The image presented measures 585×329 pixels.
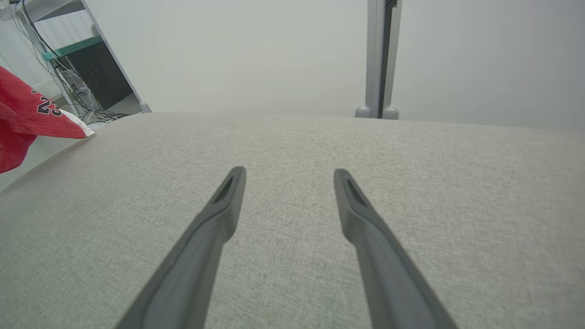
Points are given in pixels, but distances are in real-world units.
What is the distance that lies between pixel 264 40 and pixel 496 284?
65.7 centimetres

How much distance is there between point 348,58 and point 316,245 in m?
0.51

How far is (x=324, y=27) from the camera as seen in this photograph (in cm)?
52.9

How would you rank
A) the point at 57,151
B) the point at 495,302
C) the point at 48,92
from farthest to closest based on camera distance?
the point at 48,92
the point at 57,151
the point at 495,302

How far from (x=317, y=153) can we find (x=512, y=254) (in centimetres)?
19.0

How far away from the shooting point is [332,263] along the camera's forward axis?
0.16 meters

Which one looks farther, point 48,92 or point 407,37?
point 48,92

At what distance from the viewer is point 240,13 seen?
0.59m

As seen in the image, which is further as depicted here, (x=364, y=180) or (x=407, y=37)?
(x=407, y=37)

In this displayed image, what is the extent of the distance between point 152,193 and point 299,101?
1.669 ft

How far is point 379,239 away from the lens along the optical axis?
0.07 meters

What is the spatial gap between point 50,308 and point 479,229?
0.36 metres

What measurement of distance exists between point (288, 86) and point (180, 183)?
1.593ft

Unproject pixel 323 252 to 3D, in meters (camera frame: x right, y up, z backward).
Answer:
(0.025, -0.069, -0.171)

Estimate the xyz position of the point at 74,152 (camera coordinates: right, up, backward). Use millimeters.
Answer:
(-419, 18, -420)

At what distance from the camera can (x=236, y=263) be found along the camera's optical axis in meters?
0.18

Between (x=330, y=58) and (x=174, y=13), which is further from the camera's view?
(x=174, y=13)

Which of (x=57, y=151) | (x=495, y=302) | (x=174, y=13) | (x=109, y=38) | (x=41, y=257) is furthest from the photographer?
(x=109, y=38)

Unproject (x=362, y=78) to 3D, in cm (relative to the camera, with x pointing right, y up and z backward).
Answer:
(18.3, 21.2, -56.7)

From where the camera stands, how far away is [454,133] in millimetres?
278

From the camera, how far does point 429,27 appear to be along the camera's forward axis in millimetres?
449

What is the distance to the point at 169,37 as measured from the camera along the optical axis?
28.83 inches

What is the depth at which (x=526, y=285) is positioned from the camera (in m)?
0.13
